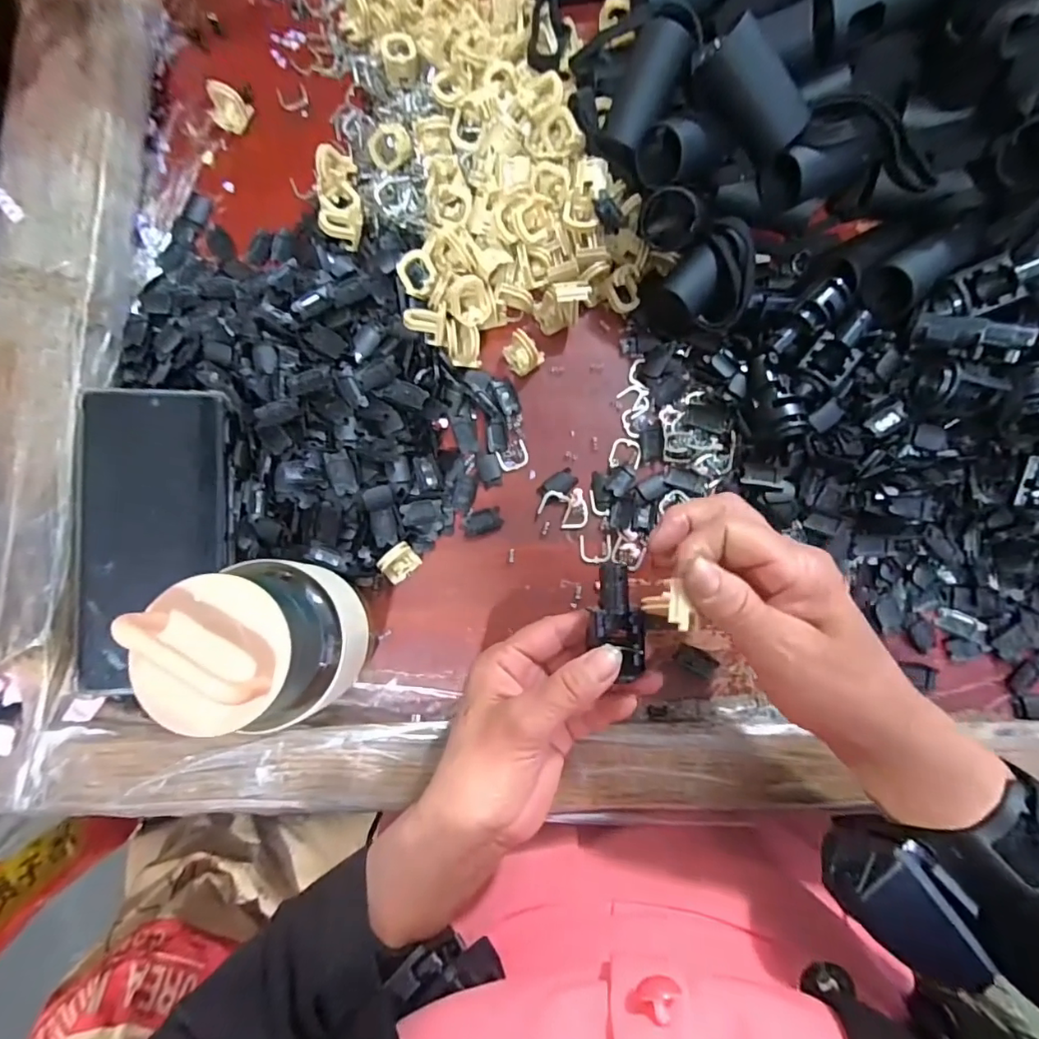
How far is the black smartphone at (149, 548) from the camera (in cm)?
28.8
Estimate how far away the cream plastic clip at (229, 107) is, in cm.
33.9
